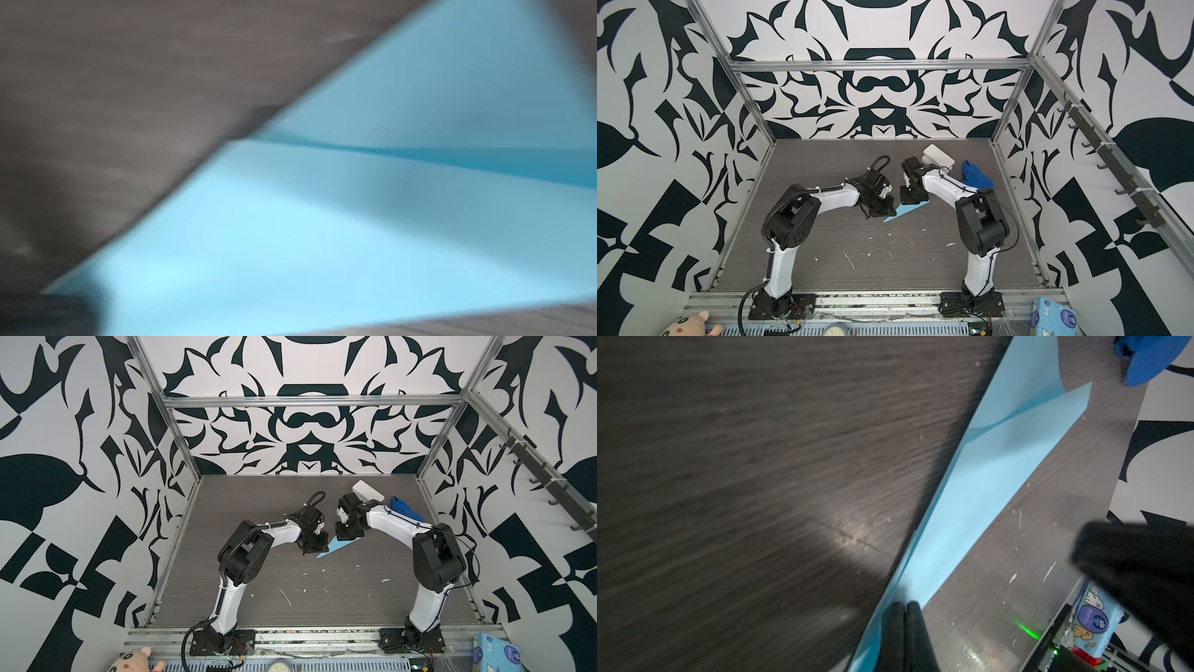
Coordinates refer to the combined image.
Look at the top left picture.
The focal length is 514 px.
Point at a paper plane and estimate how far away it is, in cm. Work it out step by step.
Pixel: (396, 246)
Endpoints: (380, 40), (411, 320)
Span in pixels = sqrt((411 - 380)^2 + (320 - 40)^2) = 282 px
True span: about 6.9 cm
Depth = focal length * true span / span in pixels = 514 * 6.9 / 282 = 12.6 cm
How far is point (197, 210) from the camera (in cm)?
13.8
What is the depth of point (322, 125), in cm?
12.9
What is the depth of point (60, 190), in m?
0.145
